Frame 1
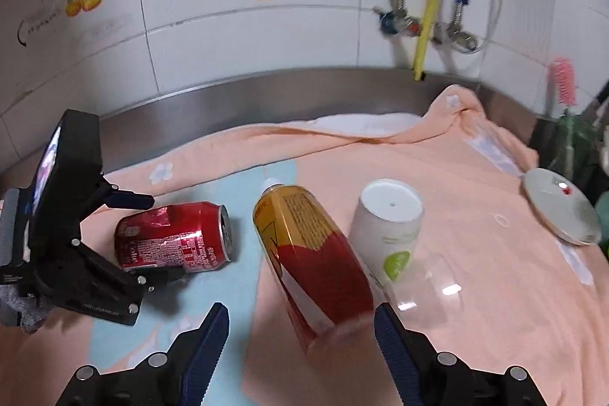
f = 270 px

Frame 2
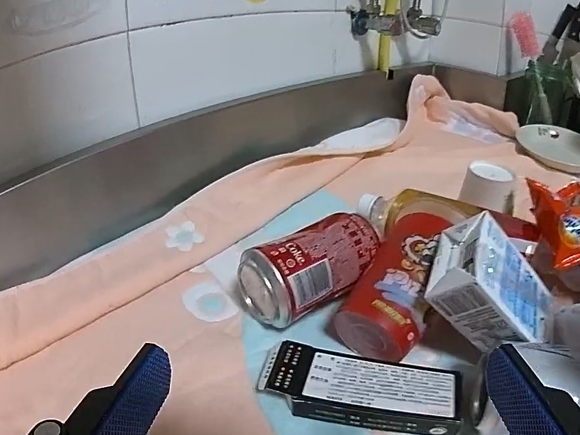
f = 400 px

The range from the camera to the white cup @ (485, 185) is 35.9 centimeters.
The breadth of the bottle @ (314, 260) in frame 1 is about 5.8 centimeters.
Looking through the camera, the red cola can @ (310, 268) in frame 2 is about 28.0 centimeters away.
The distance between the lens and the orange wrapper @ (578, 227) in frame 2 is 26.7 centimeters.
